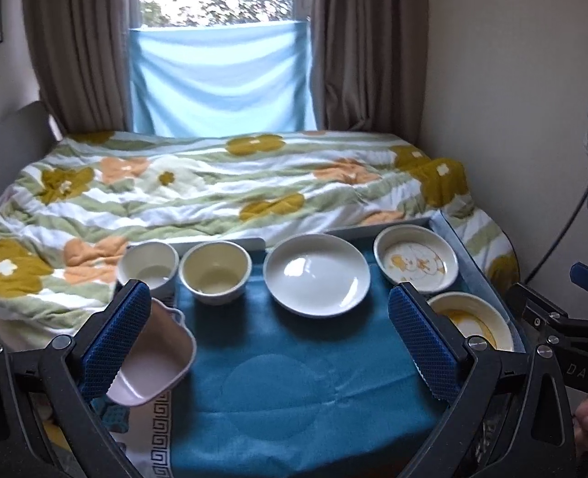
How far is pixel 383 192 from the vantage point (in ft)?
3.23

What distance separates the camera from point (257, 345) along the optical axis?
0.40 meters

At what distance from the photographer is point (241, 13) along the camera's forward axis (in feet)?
3.86

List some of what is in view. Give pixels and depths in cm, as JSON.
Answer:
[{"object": "flowery blanket", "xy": [216, 192], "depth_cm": 96.8}, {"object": "bench", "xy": [270, 426], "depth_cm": 30.8}, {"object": "blue cloth", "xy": [270, 380], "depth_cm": 36.0}, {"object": "light blue sheet", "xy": [220, 78], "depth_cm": 126.7}]

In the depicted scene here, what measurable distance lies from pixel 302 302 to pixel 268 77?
1.32 meters

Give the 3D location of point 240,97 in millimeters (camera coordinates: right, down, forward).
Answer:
(-279, -754, 1358)

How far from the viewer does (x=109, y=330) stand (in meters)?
0.08

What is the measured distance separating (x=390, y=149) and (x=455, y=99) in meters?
0.47

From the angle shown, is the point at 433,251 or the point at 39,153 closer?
the point at 433,251

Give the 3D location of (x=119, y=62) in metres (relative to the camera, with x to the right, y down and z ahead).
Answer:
(-0.859, -0.854, 0.993)

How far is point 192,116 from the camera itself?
1.33 m

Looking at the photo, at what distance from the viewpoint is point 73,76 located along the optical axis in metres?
0.92

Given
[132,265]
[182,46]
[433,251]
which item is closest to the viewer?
[132,265]

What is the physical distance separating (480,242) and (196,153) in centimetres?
116.5

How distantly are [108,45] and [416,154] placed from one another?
1621mm

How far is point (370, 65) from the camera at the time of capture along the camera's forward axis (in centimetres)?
121.8

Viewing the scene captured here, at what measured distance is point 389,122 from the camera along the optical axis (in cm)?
147.2

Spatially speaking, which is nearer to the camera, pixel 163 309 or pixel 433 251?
pixel 163 309
